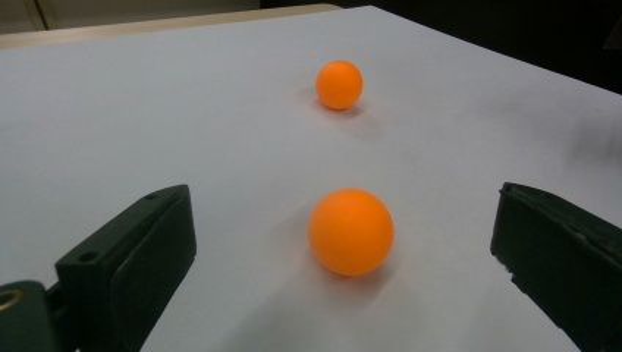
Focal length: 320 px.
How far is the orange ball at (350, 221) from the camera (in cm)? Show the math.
True span: about 3.6 cm
Opposite edges: (350, 189), (350, 275)
Span in pixels = 275 - 189 = 86 px
Depth = focal length * true span / span in pixels = 320 * 3.6 / 86 = 13.4 cm
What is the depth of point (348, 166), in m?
0.216
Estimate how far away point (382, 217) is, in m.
0.135
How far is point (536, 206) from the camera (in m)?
0.067
